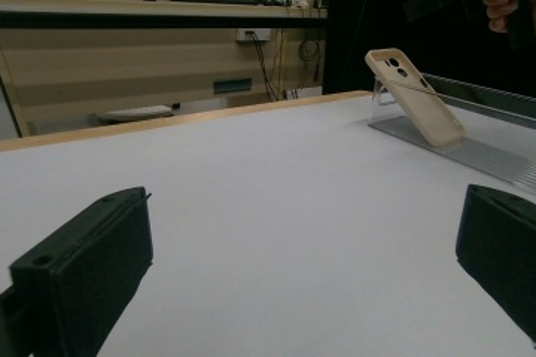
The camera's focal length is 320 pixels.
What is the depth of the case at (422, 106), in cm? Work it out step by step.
Real size ≈ 17.4 cm
Edge pixels: (375, 50), (453, 142)
Apparent size = √((453 - 375)² + (142 - 50)²) = 121 px
Distance = focal length · real size / apparent size = 320 · 17.4 / 121 = 46.0 cm
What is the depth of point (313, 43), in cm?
174.7
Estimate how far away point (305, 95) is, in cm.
187.9
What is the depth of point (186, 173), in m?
0.335
